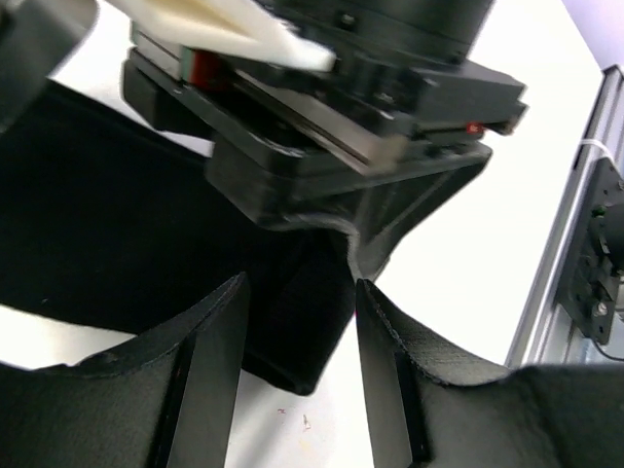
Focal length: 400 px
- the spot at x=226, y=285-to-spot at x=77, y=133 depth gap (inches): 1.1
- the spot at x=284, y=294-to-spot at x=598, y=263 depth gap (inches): 6.4
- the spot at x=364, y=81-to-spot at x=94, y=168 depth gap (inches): 3.8
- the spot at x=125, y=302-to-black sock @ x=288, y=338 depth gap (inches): 0.9
